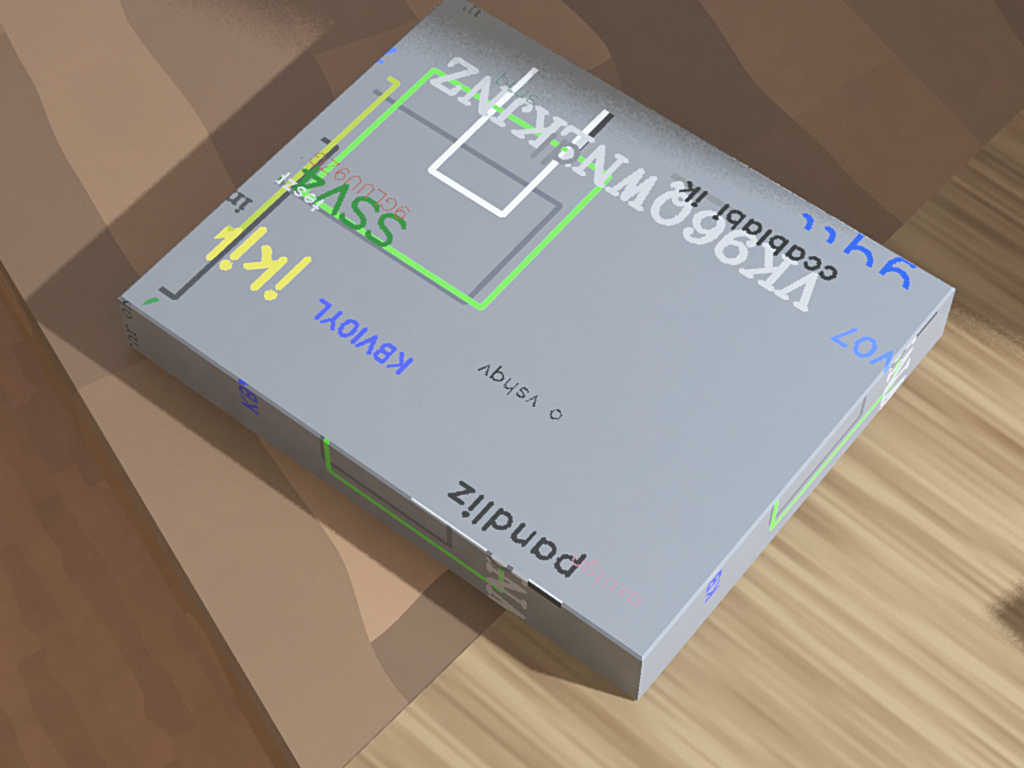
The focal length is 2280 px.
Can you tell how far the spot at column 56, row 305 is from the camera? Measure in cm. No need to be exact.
Looks like 67 centimeters.
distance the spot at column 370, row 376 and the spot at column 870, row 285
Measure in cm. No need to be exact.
Around 14 centimeters, point to point.
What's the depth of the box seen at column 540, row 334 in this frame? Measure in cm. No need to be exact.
It's 63 centimeters away.
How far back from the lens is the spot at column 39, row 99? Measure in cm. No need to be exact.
Around 71 centimeters.
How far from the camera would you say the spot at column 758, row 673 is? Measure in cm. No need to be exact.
I'd estimate 60 centimeters.
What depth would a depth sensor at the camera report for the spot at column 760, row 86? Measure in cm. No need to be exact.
About 72 centimeters from the camera.
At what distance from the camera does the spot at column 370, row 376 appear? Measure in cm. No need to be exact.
The depth is 63 centimeters.
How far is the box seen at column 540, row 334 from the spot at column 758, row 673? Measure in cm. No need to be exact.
About 11 centimeters.
